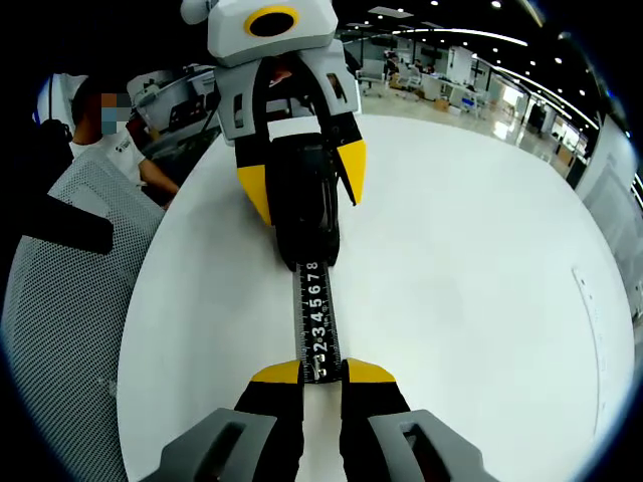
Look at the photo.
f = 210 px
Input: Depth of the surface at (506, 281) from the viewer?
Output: The surface at (506, 281) has a depth from the camera of 15.3 centimeters.
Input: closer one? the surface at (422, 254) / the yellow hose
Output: I don't see a yellow hose.
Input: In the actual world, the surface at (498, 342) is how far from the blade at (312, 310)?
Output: The surface at (498, 342) and the blade at (312, 310) sit about 15.7 centimeters from each other.
